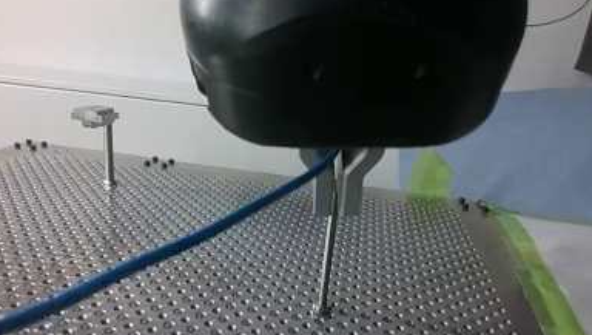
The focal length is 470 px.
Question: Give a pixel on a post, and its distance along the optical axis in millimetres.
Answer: column 326, row 260, 405 millimeters

